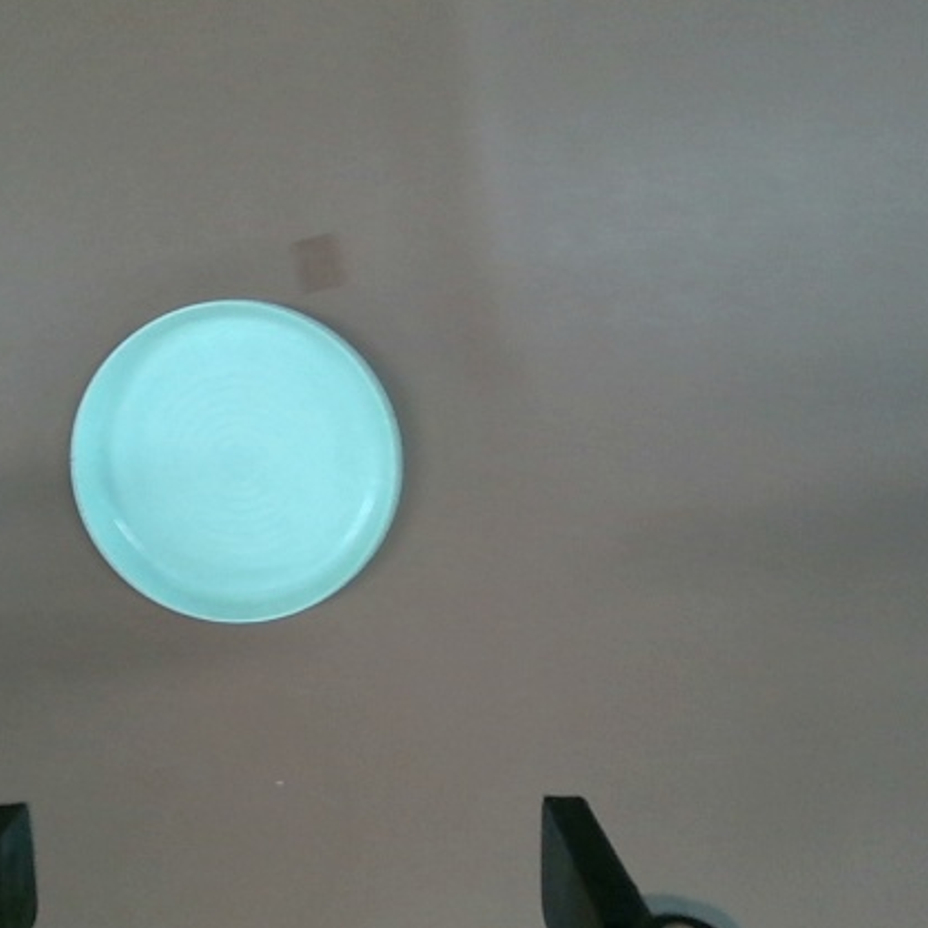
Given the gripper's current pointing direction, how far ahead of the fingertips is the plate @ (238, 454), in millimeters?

about 344 mm

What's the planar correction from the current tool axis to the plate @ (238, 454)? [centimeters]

5.3 cm to the left and 5.4 cm up

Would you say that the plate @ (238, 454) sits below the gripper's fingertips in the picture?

no

